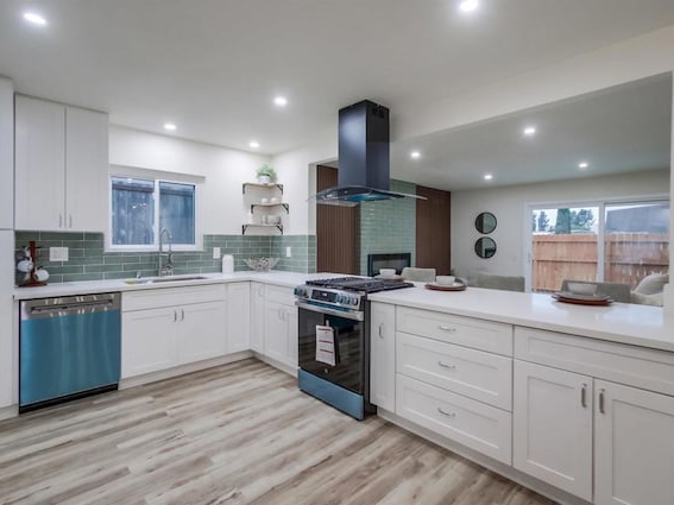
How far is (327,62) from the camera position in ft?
7.61

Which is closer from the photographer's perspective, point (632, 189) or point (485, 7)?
point (485, 7)

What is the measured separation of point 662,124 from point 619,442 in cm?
326

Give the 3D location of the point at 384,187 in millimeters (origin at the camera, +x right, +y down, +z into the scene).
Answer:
(410, -561, 3045)

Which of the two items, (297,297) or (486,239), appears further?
(486,239)

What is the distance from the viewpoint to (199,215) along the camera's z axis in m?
4.15

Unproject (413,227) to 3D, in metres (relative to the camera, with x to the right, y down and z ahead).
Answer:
(1.46, -0.48, 6.77)

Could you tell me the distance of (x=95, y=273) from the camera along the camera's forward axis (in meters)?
3.47

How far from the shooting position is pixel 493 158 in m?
4.70

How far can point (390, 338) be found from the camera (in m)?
2.42

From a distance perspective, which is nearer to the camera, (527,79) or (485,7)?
(485,7)

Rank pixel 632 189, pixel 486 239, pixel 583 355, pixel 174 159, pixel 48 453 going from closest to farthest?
1. pixel 583 355
2. pixel 48 453
3. pixel 174 159
4. pixel 632 189
5. pixel 486 239

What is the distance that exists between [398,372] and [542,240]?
563 cm

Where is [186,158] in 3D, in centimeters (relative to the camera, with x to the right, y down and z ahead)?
(-167, -104, 400)

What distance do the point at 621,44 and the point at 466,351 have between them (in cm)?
194

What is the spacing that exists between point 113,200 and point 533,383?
3.93 m

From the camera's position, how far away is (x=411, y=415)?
228 centimetres

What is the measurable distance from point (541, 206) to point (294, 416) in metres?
6.12

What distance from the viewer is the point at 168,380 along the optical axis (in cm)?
332

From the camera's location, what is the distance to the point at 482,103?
2.60m

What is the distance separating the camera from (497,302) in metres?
2.20

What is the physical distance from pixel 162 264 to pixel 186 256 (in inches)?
10.5

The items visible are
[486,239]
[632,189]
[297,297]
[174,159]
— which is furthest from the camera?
[486,239]
